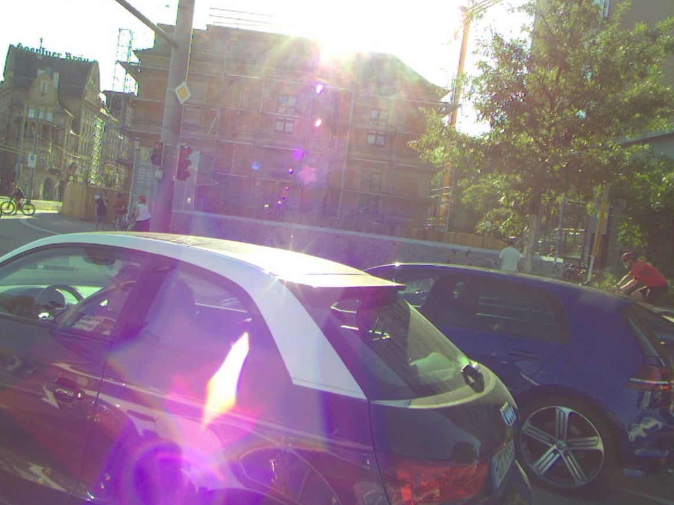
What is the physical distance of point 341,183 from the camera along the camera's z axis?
38301 mm

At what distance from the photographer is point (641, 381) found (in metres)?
4.22

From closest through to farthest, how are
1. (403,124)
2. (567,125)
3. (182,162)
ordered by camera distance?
(567,125) < (182,162) < (403,124)

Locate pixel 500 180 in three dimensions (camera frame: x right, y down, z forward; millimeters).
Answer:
(3013, -1297, 11181)

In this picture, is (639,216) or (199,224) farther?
(639,216)

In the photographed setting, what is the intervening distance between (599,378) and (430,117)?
22.5ft

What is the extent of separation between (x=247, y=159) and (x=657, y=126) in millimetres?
29122

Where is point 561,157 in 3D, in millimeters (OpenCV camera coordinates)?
(3573, -1487, 9751)

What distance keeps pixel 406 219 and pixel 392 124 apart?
6.14 m

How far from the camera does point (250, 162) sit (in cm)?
3684

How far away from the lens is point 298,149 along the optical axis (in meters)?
36.0

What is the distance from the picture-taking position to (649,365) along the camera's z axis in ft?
14.0

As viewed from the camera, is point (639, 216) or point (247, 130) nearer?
point (639, 216)

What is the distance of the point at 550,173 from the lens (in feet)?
32.6

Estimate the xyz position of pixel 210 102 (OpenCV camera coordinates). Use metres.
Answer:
(-8.35, -9.55, 37.13)

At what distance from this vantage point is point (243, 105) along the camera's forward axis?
120 ft

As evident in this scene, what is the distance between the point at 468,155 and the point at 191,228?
43.2 ft

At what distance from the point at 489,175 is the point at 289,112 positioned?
35203mm

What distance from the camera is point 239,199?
121ft

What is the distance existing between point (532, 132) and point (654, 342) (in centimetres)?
573

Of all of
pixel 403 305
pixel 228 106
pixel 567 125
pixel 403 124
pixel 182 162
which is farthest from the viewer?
pixel 403 124

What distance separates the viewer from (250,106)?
36.7 metres

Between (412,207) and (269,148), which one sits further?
(412,207)
